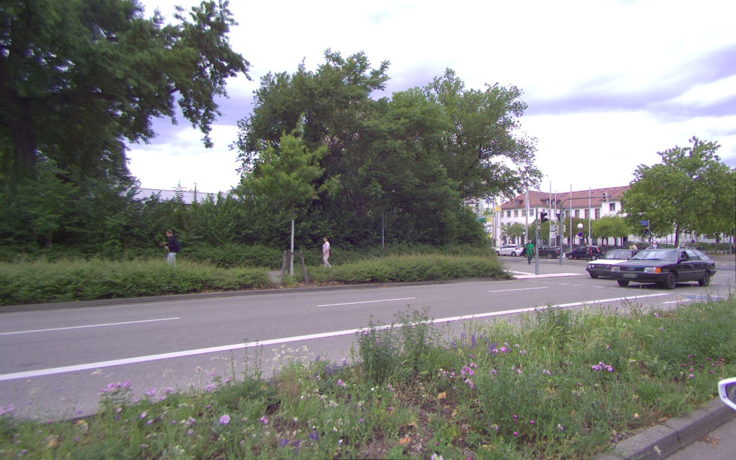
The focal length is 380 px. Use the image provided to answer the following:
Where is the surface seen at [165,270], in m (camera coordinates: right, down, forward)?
(-5.84, 1.03, 10.73)

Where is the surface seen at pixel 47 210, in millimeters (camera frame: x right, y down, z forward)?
(-12404, -827, 14493)

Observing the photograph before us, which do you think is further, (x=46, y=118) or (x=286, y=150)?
(x=46, y=118)

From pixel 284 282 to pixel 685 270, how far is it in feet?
47.9

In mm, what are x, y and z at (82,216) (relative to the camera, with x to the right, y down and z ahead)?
(-11802, -634, 15447)

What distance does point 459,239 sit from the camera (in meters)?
27.2

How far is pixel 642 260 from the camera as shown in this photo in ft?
44.8

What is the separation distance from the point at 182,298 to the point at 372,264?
6534 millimetres

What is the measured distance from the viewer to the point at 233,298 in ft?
32.9

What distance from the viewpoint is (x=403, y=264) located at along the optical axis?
1460cm

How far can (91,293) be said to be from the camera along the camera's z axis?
9.64 meters

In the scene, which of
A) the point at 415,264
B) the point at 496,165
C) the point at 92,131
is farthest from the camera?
the point at 496,165

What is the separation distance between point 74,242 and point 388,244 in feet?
49.1

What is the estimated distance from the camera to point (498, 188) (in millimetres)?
39982

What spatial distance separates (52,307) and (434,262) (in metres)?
12.1

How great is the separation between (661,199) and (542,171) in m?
16.1

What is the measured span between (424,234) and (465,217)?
17.5 feet

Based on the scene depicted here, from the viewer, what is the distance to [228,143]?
20951mm

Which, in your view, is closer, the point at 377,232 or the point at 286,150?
the point at 286,150

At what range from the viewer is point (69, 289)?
9474 mm

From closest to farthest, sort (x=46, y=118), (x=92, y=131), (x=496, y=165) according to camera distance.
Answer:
(x=46, y=118) → (x=92, y=131) → (x=496, y=165)

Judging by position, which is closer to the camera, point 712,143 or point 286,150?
point 286,150

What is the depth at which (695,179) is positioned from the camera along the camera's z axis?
4005 centimetres
